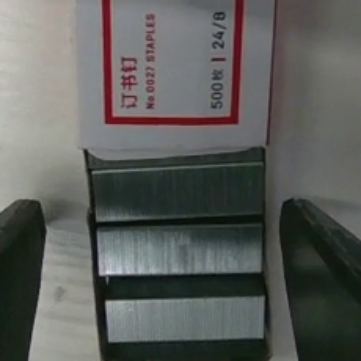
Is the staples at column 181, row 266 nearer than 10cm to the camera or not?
no

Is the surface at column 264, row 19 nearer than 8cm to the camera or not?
no

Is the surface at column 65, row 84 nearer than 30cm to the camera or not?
yes

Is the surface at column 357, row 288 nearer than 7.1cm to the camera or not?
no

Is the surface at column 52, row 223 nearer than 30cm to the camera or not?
yes

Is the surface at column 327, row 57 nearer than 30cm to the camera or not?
yes

